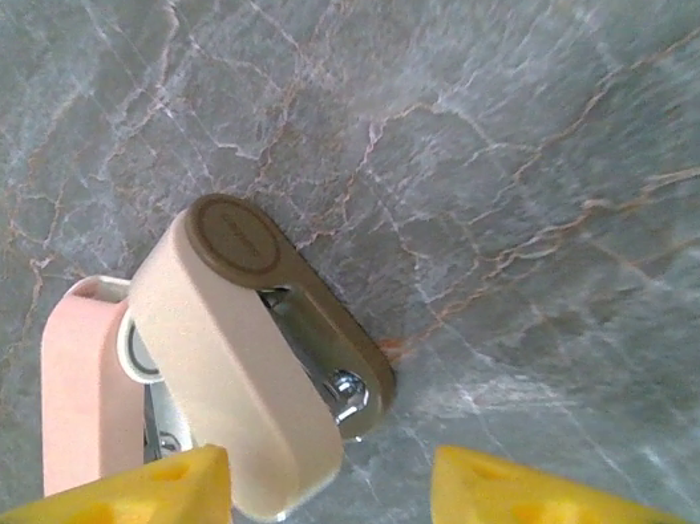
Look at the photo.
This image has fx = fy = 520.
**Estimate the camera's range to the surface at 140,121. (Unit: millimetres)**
136 millimeters

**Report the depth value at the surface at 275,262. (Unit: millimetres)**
120 millimeters

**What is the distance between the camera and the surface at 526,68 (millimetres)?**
94 millimeters

